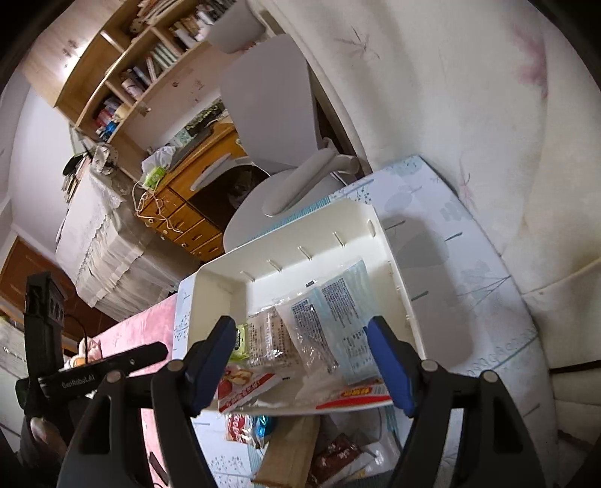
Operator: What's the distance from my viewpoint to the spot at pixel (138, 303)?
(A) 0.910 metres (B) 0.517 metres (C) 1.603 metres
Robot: C
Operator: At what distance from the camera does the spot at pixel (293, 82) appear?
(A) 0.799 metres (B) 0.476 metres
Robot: B
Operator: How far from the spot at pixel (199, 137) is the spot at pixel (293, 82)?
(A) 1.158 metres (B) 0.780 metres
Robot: B
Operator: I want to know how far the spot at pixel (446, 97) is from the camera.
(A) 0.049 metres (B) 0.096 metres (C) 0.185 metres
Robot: C
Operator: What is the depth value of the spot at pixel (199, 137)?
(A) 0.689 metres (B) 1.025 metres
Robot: B
